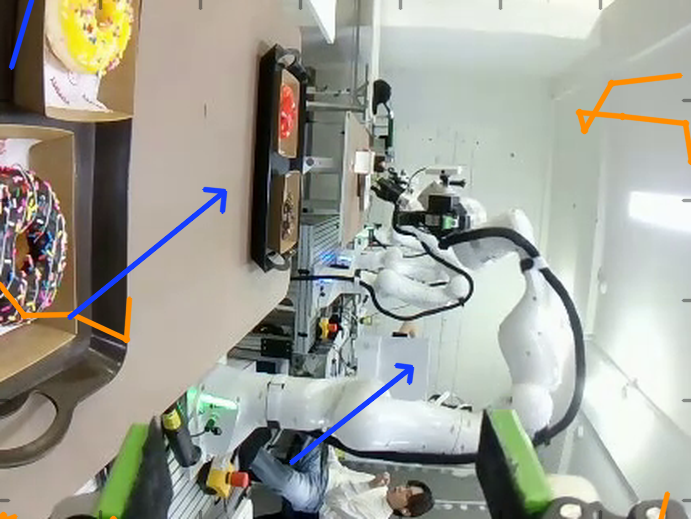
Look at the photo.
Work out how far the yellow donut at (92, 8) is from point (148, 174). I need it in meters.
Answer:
roughly 0.23 metres
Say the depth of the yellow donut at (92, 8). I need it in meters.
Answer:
roughly 0.35 metres
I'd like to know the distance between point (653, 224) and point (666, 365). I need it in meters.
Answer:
roughly 0.89 metres
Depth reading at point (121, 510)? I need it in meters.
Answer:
roughly 0.09 metres
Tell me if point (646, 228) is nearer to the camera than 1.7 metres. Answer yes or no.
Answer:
no
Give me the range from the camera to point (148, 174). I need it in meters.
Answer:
roughly 0.56 metres
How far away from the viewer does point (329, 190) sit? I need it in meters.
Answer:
roughly 2.90 metres
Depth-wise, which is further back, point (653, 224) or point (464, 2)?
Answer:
point (464, 2)
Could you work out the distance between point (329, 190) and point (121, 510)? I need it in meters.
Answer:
roughly 2.84 metres
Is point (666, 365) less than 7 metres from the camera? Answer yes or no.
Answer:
yes
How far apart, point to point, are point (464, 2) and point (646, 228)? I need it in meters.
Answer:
roughly 2.28 metres
